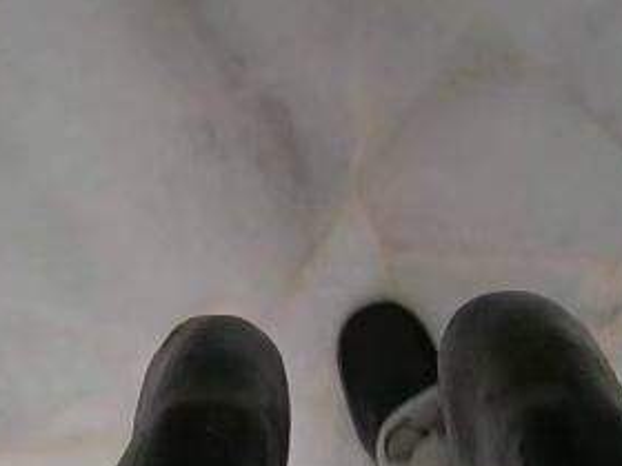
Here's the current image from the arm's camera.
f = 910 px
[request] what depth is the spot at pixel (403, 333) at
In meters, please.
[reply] It's about 0.619 meters away.
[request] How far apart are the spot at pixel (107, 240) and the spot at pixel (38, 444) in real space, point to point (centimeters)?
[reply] The distance is about 15.8 centimeters.
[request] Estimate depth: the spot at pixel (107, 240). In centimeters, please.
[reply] Approximately 64.5 centimeters.
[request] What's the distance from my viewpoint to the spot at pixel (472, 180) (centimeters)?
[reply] Roughly 63.7 centimeters.
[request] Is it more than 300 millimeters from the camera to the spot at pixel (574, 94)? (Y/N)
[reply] Y
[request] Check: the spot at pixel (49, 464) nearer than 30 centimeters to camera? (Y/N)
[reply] N
